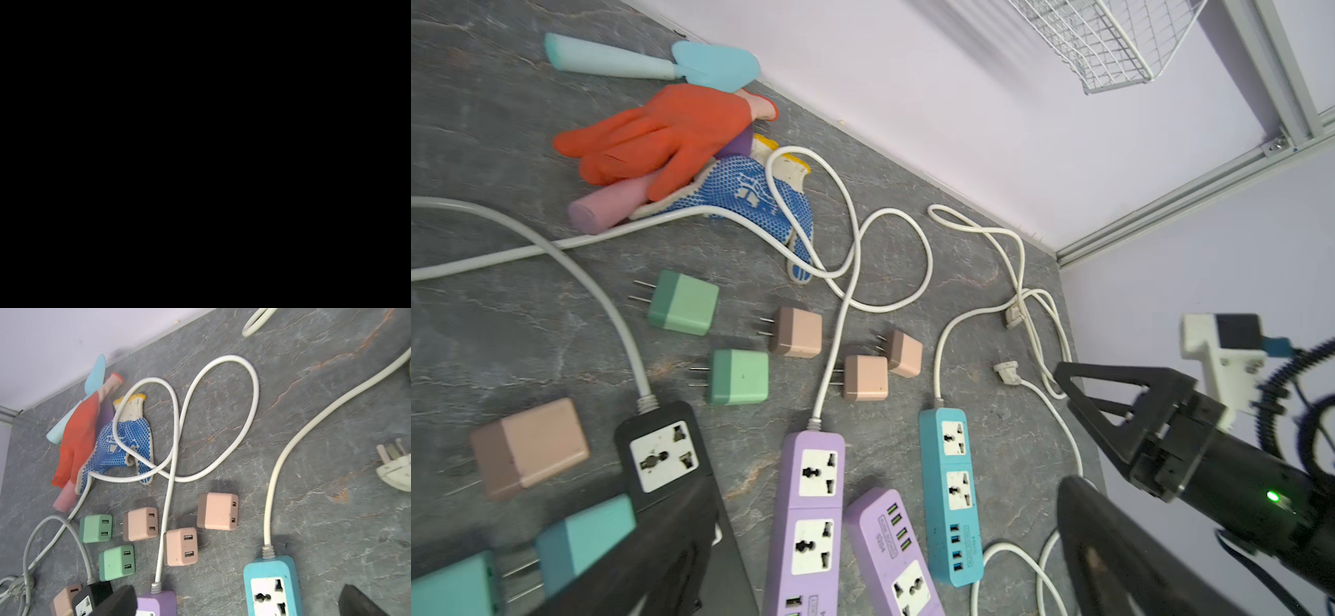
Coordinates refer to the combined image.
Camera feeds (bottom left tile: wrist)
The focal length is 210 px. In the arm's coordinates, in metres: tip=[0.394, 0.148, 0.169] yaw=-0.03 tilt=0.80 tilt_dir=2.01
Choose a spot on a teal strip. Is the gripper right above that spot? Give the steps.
Teal strip: pixel (273, 608)
Going straight down, the gripper lands at: (295, 555)
Gap right in the picture: about -0.019 m
Gap up in the picture: about -0.043 m
Picture right, in the arm's axes = (cos(yaw), sin(yaw)) = (cos(-0.03), sin(-0.03)) = (1.000, -0.030)
Picture up, in the arm's axes = (-sin(yaw), cos(yaw)) = (0.030, 1.000)
Move = gap right * picture right + gap up * picture up = -0.019 * (1.000, -0.030) + (-0.043) * (0.030, 1.000) = (-0.020, -0.042) m
Target = tip + move = (0.394, 0.148) + (-0.020, -0.042) = (0.374, 0.106) m
Distance to move = sqrt((-0.020)^2 + (-0.042)^2) = 0.047 m
Lined up (within 0.02 m)? 0.047 >= 0.02, so no
